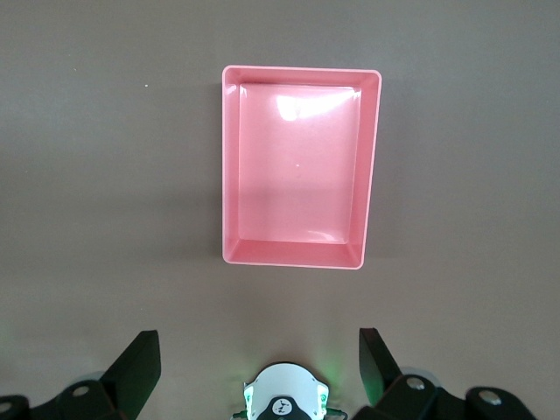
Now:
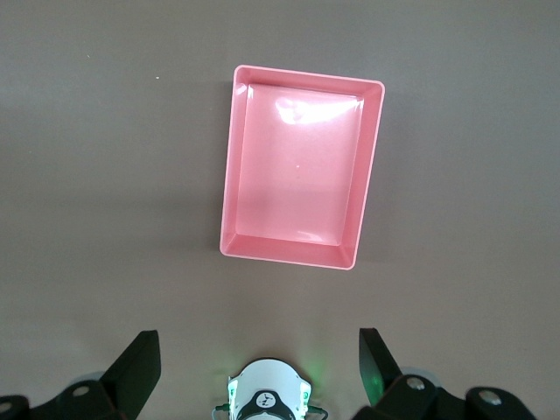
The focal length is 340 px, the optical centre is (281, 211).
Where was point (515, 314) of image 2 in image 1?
[537, 302]
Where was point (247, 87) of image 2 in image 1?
[238, 88]
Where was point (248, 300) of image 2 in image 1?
[258, 305]
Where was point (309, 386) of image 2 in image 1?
[326, 388]
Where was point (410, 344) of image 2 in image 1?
[428, 339]
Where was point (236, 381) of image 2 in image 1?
[252, 388]
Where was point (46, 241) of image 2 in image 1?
[50, 259]
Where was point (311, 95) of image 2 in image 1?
[306, 90]
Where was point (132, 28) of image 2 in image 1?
[116, 36]
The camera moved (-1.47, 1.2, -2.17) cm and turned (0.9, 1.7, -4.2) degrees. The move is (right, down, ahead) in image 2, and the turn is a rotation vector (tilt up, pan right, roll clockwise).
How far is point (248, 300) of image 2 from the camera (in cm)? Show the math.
Same point in image 1: (258, 305)
Lens distortion: small
Corrected for the turn = (258, 305) rotated by (-0.9, -1.7, 4.2) degrees = (241, 309)
Shift in y = 309 - 300 = 9 px, too small to triangulate
Estimated depth ≈ 72.8 cm
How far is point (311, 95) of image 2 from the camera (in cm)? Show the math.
Same point in image 1: (306, 90)
Lens distortion: small
Corrected for the turn = (306, 90) rotated by (-0.9, -1.7, 4.2) degrees = (304, 98)
Shift in x = 304 - 311 = -7 px, too small to triangulate
Estimated depth ≈ 63.2 cm
